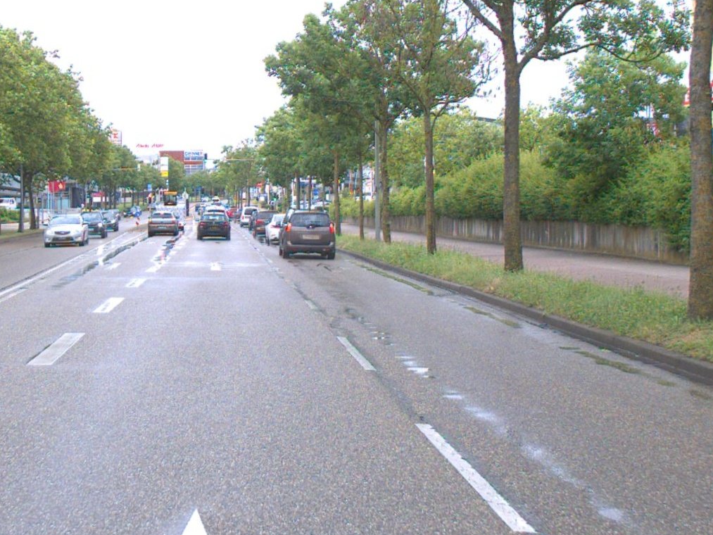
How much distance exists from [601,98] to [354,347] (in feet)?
71.4

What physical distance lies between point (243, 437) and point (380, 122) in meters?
35.8

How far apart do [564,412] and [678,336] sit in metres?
4.50

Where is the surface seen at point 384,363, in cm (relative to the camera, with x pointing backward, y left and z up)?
(-1200, -29, -95)

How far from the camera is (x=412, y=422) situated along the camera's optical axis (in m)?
8.63

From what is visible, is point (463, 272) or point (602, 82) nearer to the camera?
point (463, 272)

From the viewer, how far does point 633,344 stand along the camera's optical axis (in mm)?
13781

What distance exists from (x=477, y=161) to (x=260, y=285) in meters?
27.4

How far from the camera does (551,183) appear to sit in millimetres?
38998

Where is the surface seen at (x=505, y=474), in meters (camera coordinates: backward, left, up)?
(-7.13, -0.90, -1.20)

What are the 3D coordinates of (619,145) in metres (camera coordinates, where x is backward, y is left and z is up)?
(-33.47, -7.52, 3.36)

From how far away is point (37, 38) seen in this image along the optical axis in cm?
7526

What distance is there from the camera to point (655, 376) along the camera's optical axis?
11.4 metres

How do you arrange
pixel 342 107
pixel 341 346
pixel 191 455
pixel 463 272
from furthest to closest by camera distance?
1. pixel 342 107
2. pixel 463 272
3. pixel 341 346
4. pixel 191 455

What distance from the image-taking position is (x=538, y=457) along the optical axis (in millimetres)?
7653

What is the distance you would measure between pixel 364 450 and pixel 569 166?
28.2 meters

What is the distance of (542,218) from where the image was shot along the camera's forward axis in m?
41.5

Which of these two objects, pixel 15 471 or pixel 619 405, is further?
pixel 619 405

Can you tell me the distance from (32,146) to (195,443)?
60.2 meters

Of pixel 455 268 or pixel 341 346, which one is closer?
pixel 341 346

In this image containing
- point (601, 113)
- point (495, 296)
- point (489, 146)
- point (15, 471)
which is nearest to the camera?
point (15, 471)

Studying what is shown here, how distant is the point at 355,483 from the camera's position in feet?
22.0

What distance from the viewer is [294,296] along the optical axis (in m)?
20.6
